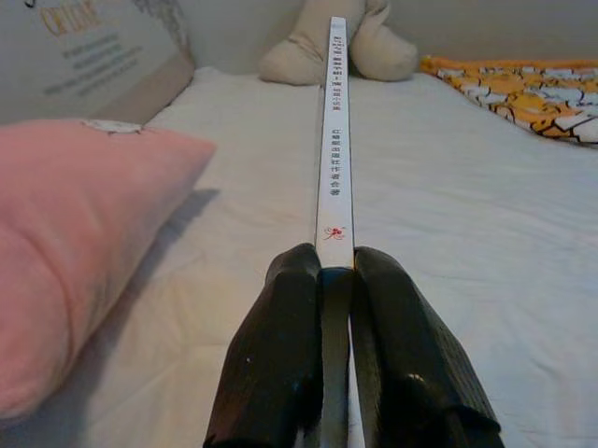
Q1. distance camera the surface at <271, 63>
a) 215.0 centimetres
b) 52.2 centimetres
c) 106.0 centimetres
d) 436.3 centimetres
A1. c)

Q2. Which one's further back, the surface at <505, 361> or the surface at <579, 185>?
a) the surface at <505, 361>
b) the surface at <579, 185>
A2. b)

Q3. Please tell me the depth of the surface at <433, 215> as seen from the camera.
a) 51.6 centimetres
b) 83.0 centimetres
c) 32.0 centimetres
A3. a)

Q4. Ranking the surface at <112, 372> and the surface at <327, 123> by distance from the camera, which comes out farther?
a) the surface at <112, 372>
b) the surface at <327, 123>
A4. a)

